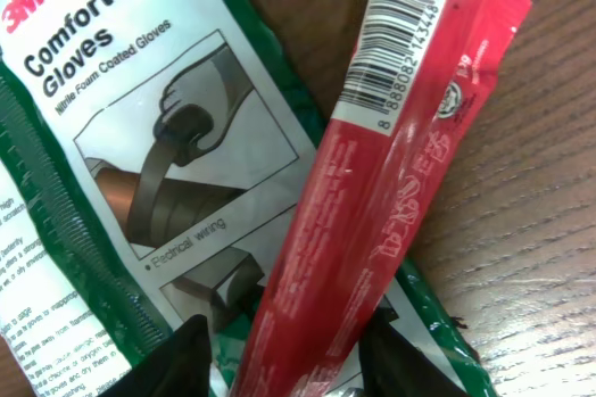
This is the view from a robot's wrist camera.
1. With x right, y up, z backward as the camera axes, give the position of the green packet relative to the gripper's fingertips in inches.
[-1.6, 2.2, 0.0]
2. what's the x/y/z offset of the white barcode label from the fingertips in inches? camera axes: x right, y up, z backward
[0.9, 2.7, 1.0]
